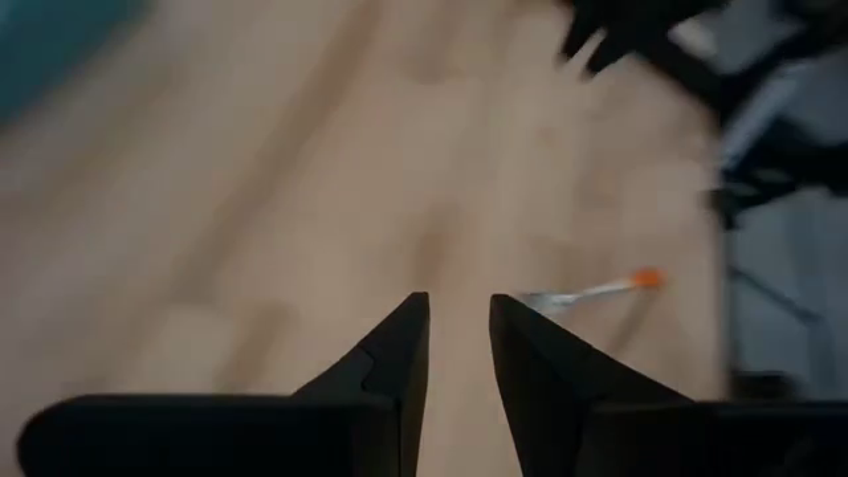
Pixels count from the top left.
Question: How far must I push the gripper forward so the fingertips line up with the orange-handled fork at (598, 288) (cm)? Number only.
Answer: 26.0

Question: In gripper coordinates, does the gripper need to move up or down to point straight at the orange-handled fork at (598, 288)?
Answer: down

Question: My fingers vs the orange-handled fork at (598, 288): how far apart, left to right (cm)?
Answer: right: 14.7

